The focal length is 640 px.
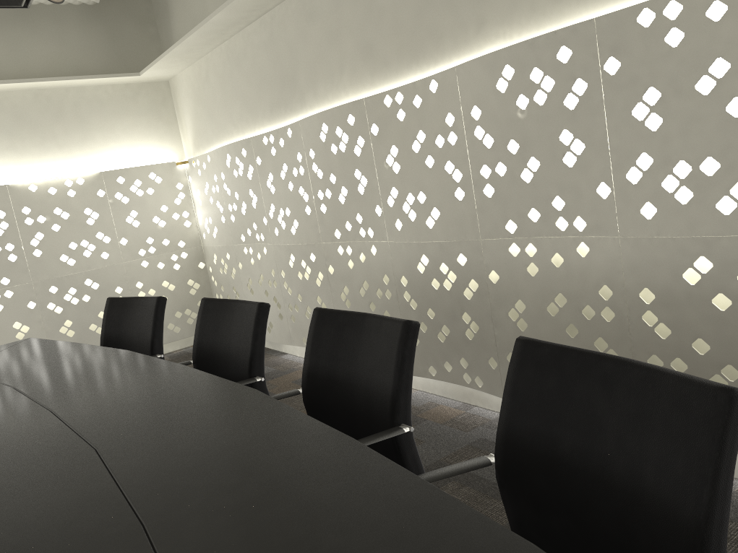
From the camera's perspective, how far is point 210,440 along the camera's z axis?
1172mm

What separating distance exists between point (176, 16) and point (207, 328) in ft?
10.3

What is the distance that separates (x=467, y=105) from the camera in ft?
7.72

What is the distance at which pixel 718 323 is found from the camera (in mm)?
1778

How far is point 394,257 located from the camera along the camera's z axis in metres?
2.94

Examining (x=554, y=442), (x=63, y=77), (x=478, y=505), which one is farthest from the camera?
(x=63, y=77)

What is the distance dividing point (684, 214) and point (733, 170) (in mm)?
173

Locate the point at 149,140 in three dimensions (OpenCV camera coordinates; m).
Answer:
(-1.64, -1.02, 4.79)

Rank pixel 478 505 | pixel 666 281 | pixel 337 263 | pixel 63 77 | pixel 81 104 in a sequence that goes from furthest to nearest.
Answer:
1. pixel 81 104
2. pixel 63 77
3. pixel 337 263
4. pixel 478 505
5. pixel 666 281

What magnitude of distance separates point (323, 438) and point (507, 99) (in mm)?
1510

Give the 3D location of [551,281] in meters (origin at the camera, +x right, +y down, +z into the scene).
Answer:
(0.64, 0.02, 2.25)

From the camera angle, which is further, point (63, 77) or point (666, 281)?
point (63, 77)

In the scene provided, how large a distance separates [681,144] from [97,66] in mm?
4125

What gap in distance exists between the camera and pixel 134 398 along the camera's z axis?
1519mm

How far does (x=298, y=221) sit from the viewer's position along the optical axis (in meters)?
3.57

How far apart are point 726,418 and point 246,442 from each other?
751 mm

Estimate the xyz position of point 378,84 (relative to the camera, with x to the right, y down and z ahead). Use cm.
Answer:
(4, -86, 285)

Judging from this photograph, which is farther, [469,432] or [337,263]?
[337,263]

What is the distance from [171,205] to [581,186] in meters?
3.46

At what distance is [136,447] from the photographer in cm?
120

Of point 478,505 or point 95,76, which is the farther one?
point 95,76

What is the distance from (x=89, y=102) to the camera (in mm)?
4541

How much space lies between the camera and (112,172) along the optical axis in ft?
14.8
